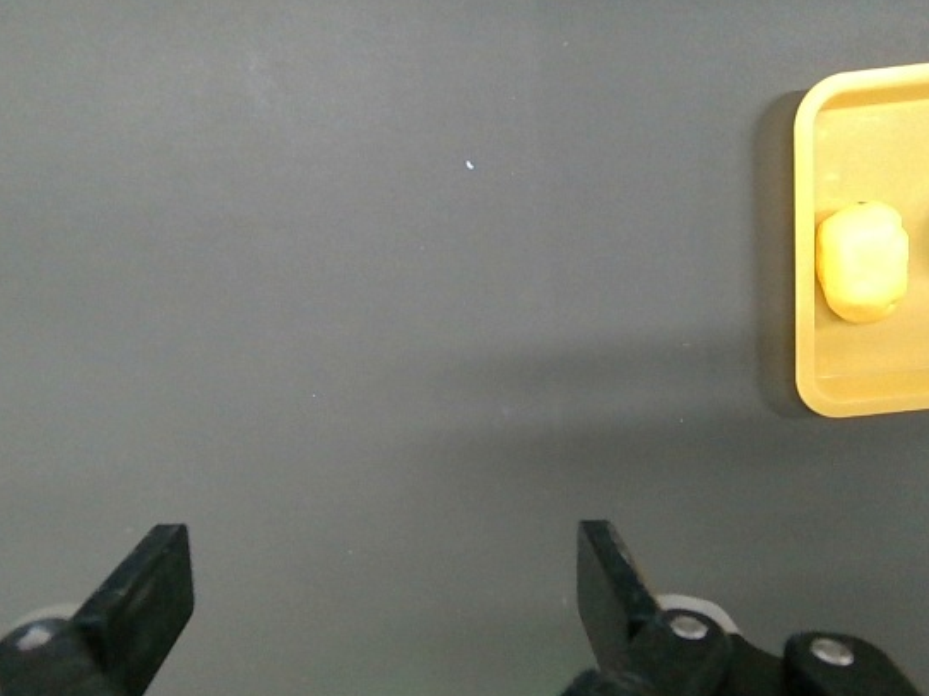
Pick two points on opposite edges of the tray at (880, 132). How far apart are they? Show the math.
True size ≈ 26.2 cm
Opposite edges: (881, 69), (881, 411)
Apparent size = 411 − 69 = 342 px
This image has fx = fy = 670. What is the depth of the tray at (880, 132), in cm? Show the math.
Depth = focal length × true size ÷ apparent size = 670 × 26.2 ÷ 342 = 51.3 cm
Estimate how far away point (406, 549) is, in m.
0.569
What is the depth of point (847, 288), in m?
0.489
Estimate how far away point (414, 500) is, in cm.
56.1
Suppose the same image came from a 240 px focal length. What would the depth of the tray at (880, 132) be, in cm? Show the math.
Depth = focal length × true size ÷ apparent size = 240 × 26.2 ÷ 342 = 18.4 cm
